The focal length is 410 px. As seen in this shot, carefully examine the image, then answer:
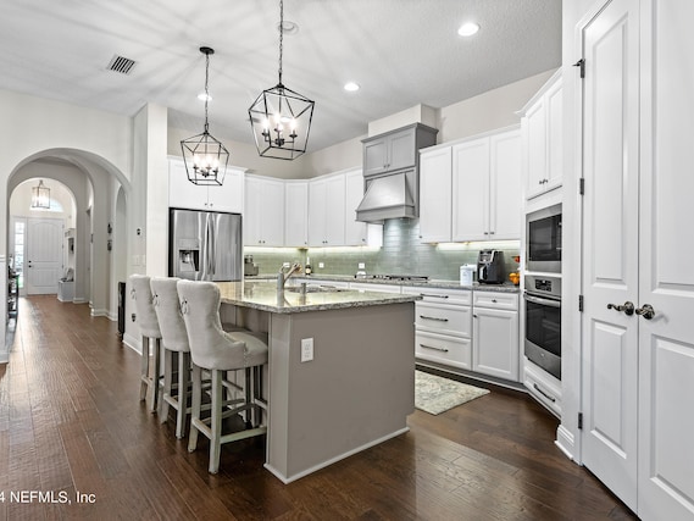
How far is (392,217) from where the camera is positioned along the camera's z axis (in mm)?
5139

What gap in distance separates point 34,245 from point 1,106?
9.34 meters

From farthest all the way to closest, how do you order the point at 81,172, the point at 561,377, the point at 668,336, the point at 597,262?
the point at 81,172 → the point at 561,377 → the point at 597,262 → the point at 668,336

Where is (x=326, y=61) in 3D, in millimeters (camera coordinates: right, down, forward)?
(-200, -1922, 3977)

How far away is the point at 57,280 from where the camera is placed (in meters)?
12.6

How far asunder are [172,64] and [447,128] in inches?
124

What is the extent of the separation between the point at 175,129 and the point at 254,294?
4.24 meters

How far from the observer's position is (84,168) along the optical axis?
26.7 ft

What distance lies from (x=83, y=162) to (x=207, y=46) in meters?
6.00

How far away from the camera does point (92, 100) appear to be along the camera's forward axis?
4927 millimetres

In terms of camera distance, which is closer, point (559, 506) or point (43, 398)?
point (559, 506)

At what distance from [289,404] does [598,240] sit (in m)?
1.87

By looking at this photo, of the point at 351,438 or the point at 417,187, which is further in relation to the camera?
the point at 417,187

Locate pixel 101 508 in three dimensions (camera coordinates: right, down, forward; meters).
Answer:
(-1.14, 1.16, 1.93)

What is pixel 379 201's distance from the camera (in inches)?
207

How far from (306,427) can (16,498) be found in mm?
1423

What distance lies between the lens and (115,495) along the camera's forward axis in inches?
79.7

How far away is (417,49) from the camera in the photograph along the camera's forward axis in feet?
12.3

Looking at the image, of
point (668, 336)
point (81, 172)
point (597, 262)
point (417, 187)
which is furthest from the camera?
point (81, 172)

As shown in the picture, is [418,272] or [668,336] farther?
[418,272]

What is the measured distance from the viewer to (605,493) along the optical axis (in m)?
2.05

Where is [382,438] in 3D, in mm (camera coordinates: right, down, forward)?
(228, 1148, 2646)

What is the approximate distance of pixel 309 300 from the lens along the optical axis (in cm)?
246
